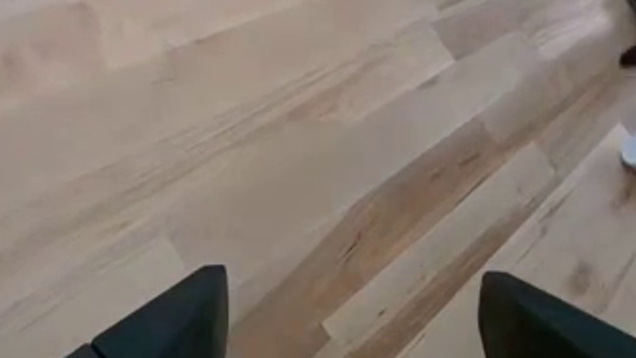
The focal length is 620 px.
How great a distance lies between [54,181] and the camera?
294 millimetres

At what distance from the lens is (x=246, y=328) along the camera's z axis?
0.318 metres

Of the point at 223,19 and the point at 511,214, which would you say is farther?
the point at 511,214

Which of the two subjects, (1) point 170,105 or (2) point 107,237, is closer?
(2) point 107,237

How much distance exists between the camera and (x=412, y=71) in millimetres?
472

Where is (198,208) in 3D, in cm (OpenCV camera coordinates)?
(-6.4, 1.6, 33.1)

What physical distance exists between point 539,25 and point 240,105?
0.362m

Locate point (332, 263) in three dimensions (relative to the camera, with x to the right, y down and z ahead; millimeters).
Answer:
(8, 50, 364)

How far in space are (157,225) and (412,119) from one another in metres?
0.214

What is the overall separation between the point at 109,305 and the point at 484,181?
29.4 cm

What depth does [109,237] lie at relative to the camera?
0.979 feet

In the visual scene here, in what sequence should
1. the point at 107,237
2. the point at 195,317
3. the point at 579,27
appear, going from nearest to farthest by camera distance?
1. the point at 195,317
2. the point at 107,237
3. the point at 579,27

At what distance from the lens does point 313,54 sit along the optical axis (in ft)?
1.381

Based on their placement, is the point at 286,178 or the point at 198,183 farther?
the point at 286,178

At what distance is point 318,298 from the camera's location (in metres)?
0.349

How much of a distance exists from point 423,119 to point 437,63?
0.197 ft

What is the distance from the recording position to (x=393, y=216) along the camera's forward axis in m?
0.404

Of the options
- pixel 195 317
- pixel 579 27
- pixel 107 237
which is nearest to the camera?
pixel 195 317

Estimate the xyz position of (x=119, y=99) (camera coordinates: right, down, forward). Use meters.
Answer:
(-0.107, -0.042, 0.330)

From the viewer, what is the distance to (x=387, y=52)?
464 millimetres

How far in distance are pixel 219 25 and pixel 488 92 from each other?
23.9 cm

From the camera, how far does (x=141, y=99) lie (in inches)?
13.28

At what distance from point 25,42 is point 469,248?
0.305 meters
